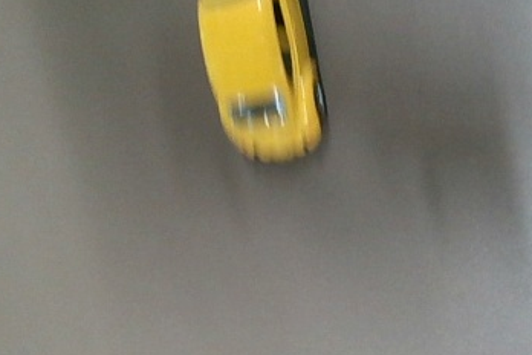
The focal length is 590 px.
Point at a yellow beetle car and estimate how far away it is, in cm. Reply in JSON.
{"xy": [253, 9], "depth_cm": 23.2}
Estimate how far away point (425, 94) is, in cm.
26.0
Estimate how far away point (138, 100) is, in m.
0.291
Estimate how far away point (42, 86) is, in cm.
30.2
